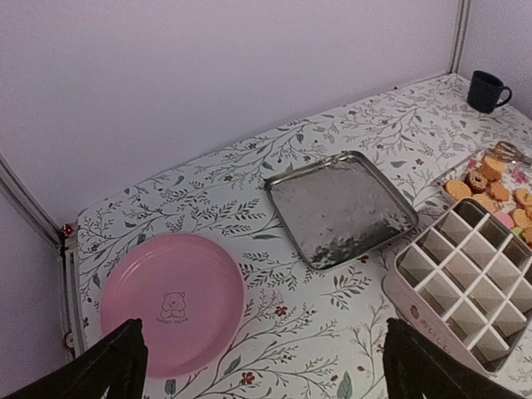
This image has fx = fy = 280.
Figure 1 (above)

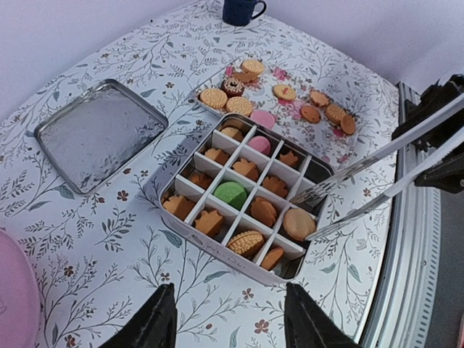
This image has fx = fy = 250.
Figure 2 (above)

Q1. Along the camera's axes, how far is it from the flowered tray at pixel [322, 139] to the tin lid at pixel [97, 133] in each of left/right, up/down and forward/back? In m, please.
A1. 0.385 meters left; 0.002 meters up; 0.073 meters back

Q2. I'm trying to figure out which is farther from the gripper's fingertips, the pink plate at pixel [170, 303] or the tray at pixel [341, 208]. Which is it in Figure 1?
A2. the tray

